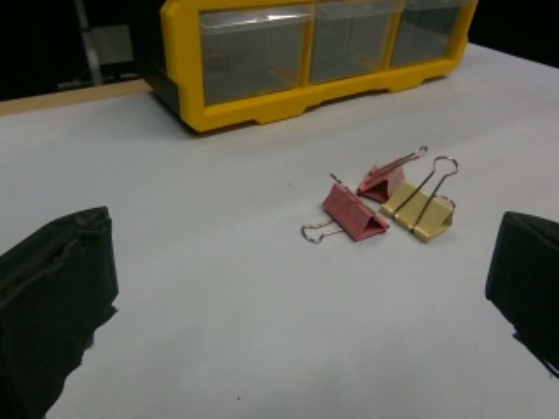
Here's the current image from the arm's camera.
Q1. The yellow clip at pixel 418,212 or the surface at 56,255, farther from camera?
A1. yellow clip at pixel 418,212

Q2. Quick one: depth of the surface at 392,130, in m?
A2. 0.395

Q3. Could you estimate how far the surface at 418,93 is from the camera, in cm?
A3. 47.8

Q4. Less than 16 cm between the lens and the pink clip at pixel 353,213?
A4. no

